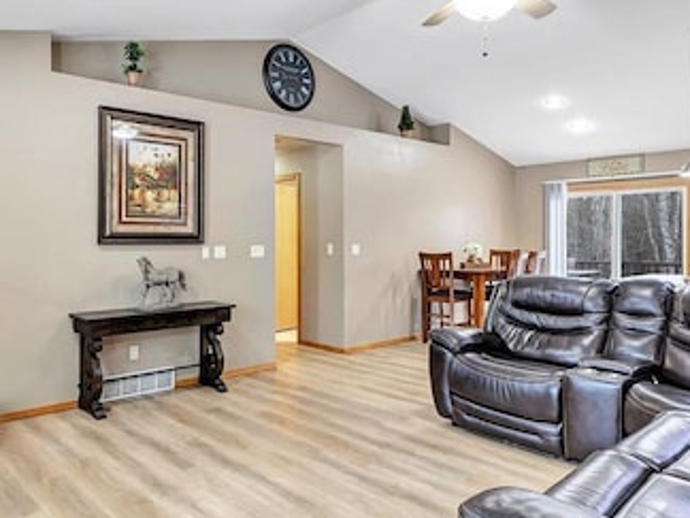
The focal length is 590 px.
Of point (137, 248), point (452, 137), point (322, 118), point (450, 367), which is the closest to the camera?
point (450, 367)

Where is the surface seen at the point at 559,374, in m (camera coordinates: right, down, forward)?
(1.21, 0.65, 3.42)

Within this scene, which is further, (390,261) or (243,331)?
(390,261)

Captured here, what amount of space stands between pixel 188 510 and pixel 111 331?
182cm

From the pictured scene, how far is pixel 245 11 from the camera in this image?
14.0 ft

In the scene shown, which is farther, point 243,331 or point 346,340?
point 346,340

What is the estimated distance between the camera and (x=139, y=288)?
15.3 feet

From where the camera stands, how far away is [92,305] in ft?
14.5

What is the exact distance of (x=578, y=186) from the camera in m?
8.22

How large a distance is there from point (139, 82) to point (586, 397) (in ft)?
13.2

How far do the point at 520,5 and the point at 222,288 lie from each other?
3241 millimetres

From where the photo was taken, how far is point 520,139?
7.57 m

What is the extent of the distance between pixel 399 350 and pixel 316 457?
10.4 feet

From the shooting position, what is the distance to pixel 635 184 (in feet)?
25.2

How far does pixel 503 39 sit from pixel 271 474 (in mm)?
4221

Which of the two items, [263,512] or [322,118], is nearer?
[263,512]

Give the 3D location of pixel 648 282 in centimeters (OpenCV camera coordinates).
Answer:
(181, 14, 362)

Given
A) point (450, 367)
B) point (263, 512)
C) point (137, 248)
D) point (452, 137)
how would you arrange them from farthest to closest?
point (452, 137) > point (137, 248) > point (450, 367) > point (263, 512)

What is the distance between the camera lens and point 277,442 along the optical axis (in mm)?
3605

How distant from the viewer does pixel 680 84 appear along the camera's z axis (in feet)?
18.7

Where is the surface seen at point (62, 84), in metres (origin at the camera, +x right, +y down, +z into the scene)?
(-2.04, -1.26, 4.17)

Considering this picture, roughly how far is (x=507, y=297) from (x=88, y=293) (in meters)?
3.08

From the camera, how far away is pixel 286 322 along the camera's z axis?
24.8 feet
